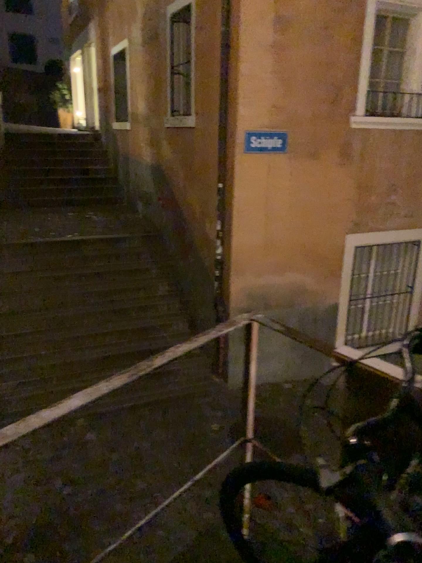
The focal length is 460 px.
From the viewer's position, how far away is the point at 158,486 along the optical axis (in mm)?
3975

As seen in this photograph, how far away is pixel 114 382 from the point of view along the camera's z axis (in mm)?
1054

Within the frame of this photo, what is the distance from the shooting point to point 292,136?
4906 millimetres

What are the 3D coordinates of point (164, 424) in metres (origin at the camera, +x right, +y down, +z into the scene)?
(-0.47, 1.55, 4.82)

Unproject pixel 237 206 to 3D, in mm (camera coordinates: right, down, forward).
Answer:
(293, -738, 4996)

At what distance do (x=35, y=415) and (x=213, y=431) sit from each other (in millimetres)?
4074

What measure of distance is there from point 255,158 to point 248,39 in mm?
1123

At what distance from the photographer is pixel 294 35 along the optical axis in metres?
4.59

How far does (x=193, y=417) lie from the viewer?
4.97m

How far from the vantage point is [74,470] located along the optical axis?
405cm

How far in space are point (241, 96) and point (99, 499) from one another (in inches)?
153

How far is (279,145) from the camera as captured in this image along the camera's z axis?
4.88 meters

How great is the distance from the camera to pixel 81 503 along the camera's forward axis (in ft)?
12.1

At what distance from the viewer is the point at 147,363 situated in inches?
45.4

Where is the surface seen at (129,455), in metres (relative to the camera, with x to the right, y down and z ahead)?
(-0.75, 1.67, 4.30)
